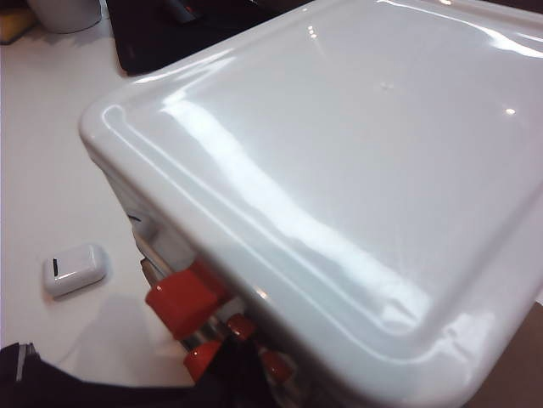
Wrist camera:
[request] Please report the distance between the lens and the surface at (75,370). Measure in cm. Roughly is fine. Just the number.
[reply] 32
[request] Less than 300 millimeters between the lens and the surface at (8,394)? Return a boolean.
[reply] true
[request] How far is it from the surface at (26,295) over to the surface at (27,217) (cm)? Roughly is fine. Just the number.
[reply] 11
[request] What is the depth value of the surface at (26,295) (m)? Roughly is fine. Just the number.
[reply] 0.37
